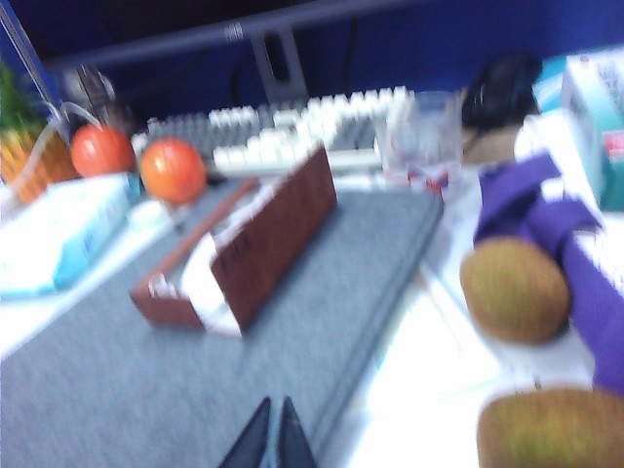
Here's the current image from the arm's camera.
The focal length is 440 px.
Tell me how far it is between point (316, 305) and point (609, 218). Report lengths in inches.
7.4
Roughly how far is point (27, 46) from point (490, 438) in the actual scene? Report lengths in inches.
28.7
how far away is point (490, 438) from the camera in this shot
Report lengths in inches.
7.7
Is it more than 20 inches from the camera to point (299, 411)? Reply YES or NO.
NO
